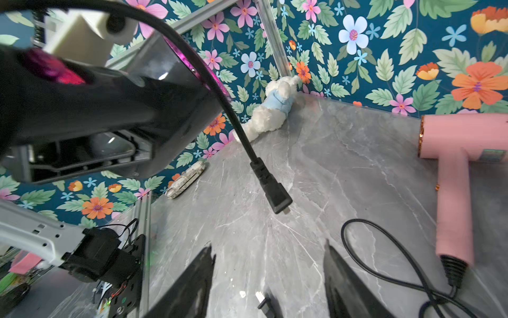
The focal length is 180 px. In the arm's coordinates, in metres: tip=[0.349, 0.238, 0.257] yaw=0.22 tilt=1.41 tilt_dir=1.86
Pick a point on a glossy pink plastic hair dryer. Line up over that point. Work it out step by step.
Glossy pink plastic hair dryer: pixel (461, 138)
Going straight down, the gripper lands: below the picture
Offset right in the picture: about 0.269 m
Offset up in the picture: about 0.194 m
Picture right, in the arm's axes = (cos(yaw), sin(yaw)) = (cos(0.22), sin(0.22)) = (0.976, 0.218)
Picture up, in the arm's axes = (-sin(yaw), cos(yaw)) = (-0.218, 0.976)
Move = offset right * picture right + offset up * picture up = 0.269 * (0.976, 0.218) + 0.194 * (-0.218, 0.976) = (0.220, 0.248) m
New position = tip + move = (0.349, 0.238) + (0.220, 0.248) = (0.569, 0.486) m
Distance to move = sqrt(0.220^2 + 0.248^2) = 0.332 m
Already lined up (within 0.02 m)? 0.332 >= 0.02, so no
